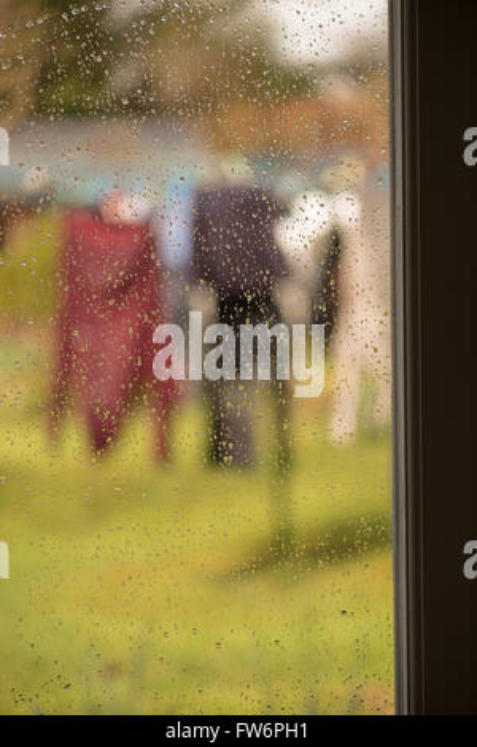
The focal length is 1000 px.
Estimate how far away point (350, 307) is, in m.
3.601
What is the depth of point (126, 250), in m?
3.552
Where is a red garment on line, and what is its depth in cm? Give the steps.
Position in the image: (108, 325)
Opposite edges: (99, 216), (112, 442)
Span in pixels = √((112 - 99)² + (442 - 216)²) = 226 px
Actual span ≈ 80.0 cm
Depth = focal length × actual span / span in pixels = 1000 × 80.0 / 226 = 354.0 cm
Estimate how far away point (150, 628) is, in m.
3.568
